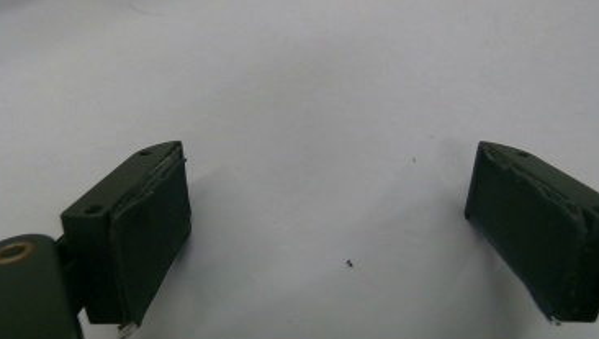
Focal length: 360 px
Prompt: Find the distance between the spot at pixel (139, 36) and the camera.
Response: ~13.3 cm

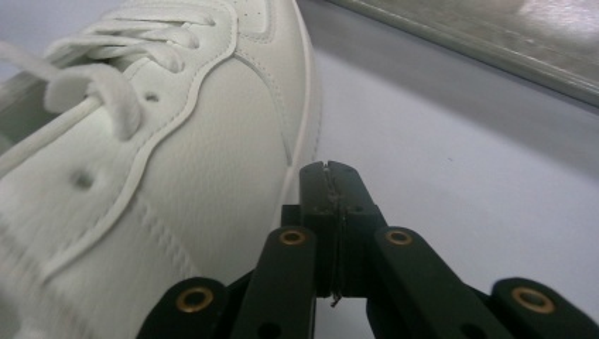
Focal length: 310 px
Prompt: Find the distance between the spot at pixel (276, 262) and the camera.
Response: ~6.2 cm

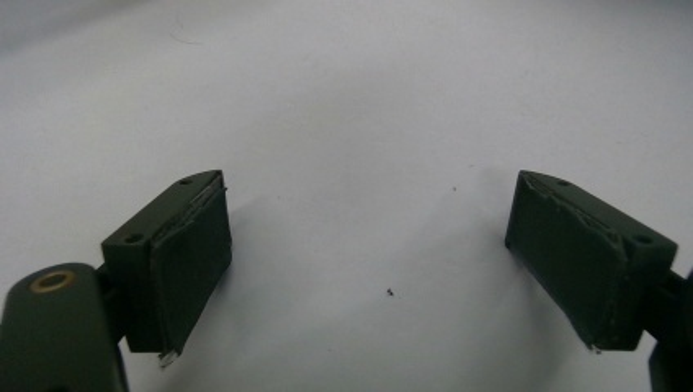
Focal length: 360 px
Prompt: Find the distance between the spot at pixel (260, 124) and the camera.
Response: ~12.1 cm

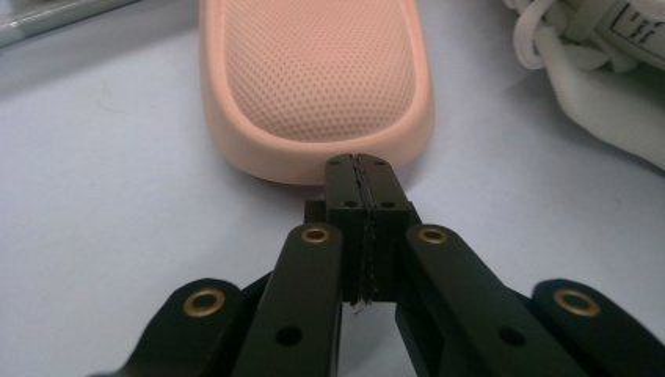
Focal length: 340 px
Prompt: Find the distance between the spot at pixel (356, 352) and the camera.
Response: ~10.2 cm

